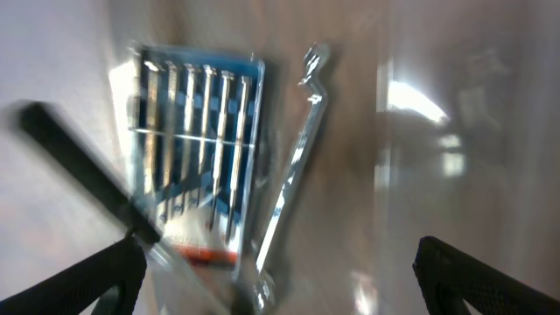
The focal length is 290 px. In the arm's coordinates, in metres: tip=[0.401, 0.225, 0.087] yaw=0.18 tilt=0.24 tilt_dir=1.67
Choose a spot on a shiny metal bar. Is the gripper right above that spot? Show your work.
Shiny metal bar: at (226, 74)
Spot straight below the gripper: (275, 181)
Offset right in the image ≈ -0.030 m
Offset up in the image ≈ 0.069 m
Image right, in the arm's axes = (cos(yaw), sin(yaw)) = (cos(0.18), sin(0.18)) = (0.984, 0.179)
Image up, in the arm's axes = (-sin(yaw), cos(yaw)) = (-0.179, 0.984)
Move = offset right × image right + offset up × image up = -0.030 × (0.984, 0.179) + 0.069 × (-0.179, 0.984) = (-0.042, 0.063) m
Goal = tip + move = (0.401, 0.225) + (-0.042, 0.063) = (0.359, 0.288) m
Distance to move = √((-0.042)² + 0.063²) = 0.076 m
Lined up (within 0.02 m)? 0.076 ≥ 0.02, so no
